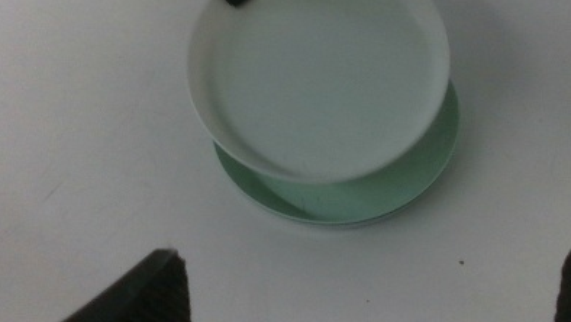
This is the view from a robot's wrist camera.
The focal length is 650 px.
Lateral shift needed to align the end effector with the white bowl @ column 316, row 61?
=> 0.9 inches left.
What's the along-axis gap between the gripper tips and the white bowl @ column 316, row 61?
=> 14.6 inches.
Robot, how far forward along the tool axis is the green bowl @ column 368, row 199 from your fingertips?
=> 12.5 inches.
